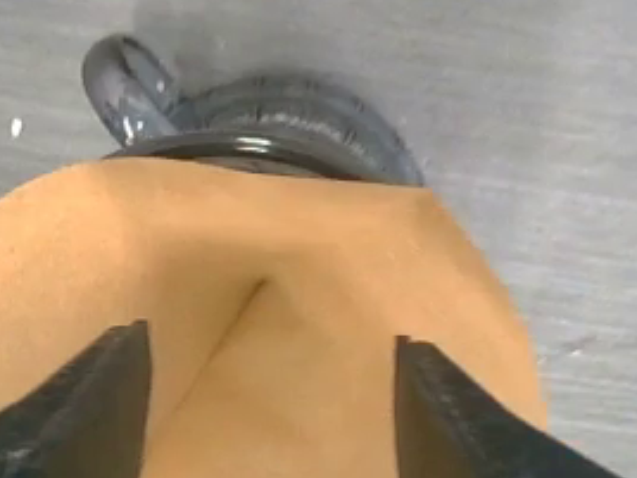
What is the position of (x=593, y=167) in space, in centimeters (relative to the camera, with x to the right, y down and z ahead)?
(9.9, -2.6, 33.9)

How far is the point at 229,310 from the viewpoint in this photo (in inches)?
8.91

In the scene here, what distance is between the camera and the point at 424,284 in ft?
0.56

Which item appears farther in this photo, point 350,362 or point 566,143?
point 566,143

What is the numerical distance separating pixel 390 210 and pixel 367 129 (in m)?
0.15

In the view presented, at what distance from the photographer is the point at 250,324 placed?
0.23 metres

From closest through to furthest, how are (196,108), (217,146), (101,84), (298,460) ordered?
(217,146)
(298,460)
(101,84)
(196,108)

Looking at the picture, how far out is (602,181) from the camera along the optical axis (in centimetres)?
34.0

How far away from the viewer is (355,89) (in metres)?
0.34

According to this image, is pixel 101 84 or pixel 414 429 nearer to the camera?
pixel 414 429

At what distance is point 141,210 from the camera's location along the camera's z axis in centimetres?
15.8

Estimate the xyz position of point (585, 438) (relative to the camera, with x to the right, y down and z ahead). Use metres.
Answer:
(0.102, 0.076, 0.358)

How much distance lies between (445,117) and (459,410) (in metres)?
0.24

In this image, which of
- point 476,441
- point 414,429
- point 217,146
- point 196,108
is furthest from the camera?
point 196,108

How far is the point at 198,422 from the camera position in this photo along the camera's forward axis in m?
0.21

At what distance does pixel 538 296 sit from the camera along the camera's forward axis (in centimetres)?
34.8

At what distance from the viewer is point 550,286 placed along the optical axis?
0.35 m

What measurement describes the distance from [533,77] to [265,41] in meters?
0.10

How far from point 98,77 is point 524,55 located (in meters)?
0.15

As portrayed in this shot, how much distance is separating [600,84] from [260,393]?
0.19 m

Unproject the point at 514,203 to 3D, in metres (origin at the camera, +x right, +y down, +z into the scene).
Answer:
(0.071, -0.013, 0.342)

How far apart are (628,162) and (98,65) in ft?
0.63

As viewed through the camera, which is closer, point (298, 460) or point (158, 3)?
point (298, 460)
